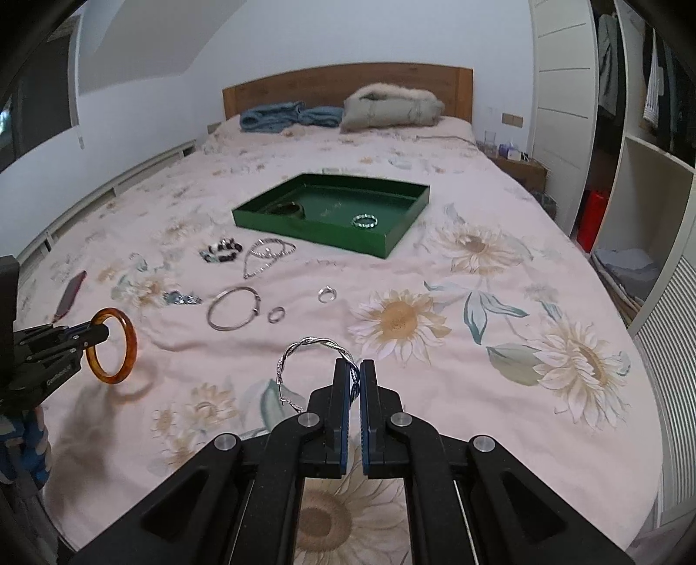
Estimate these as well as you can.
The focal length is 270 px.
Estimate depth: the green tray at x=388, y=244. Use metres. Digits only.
0.337
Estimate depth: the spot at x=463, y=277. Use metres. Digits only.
0.296
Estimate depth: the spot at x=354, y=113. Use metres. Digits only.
1.173
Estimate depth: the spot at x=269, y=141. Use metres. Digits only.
1.310
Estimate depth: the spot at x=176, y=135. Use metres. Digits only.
1.626
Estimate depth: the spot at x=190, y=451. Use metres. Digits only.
0.163
